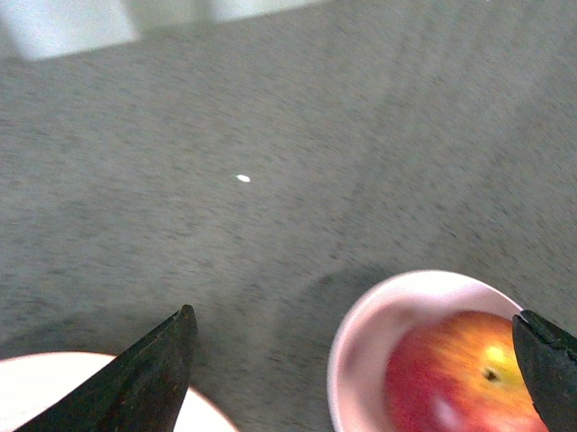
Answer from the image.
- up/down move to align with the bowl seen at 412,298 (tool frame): 7.4 cm down
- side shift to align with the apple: 4.9 cm right
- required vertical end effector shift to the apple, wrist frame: 6.7 cm down
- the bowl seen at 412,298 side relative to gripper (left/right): Right
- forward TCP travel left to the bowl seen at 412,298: 10.3 cm
